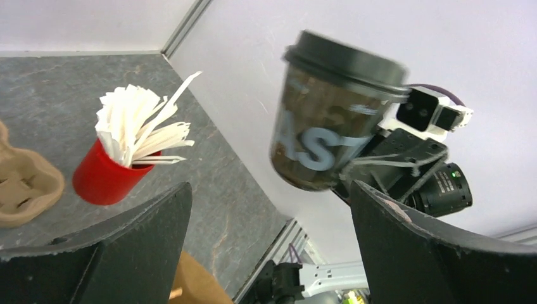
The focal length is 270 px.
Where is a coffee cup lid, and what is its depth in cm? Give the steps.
Location: (347, 66)
Opposite edges: (342, 86), (355, 48)
Size in pixels = √((355 - 342)² + (86 - 48)²) = 40 px
True size ≈ 2.2 cm
Distance from the camera = focal length × true size / size in pixels = 270 × 2.2 / 40 = 14.8 cm
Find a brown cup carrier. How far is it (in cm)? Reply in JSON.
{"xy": [32, 182], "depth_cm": 44.7}
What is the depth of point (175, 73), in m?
0.908
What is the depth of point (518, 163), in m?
0.643
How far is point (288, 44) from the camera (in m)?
0.775
